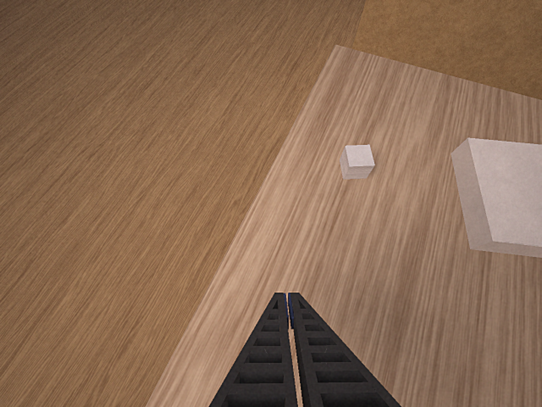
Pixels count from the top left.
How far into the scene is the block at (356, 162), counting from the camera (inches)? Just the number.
10.2
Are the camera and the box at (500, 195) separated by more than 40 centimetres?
no
